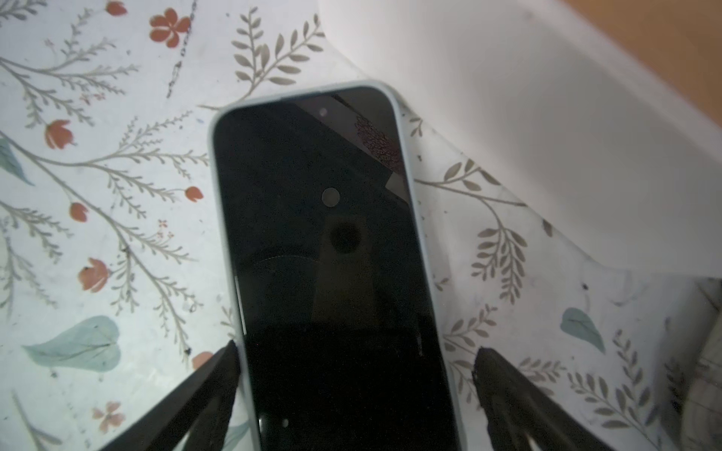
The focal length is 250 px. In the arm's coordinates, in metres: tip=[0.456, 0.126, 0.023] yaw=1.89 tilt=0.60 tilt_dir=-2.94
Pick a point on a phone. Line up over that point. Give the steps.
Phone: at (344, 384)
Going straight down, the gripper lands at: (359, 364)
Offset right in the picture ≈ -0.005 m
Offset up in the picture ≈ -0.007 m
Picture right, in the arm's axes = (cos(yaw), sin(yaw)) = (cos(1.89), sin(1.89)) = (-0.314, 0.949)
Picture up, in the arm's axes = (-sin(yaw), cos(yaw)) = (-0.949, -0.314)
Move = offset right × picture right + offset up × picture up = -0.005 × (-0.314, 0.949) + (-0.007) × (-0.949, -0.314) = (0.008, -0.003) m
Target = tip + move = (0.456, 0.126) + (0.008, -0.003) = (0.464, 0.123) m
Length of the move = √(0.008² + (-0.003)²) = 0.009 m
Lined up to begin with (within 0.02 m)? 0.009 < 0.02, so yes
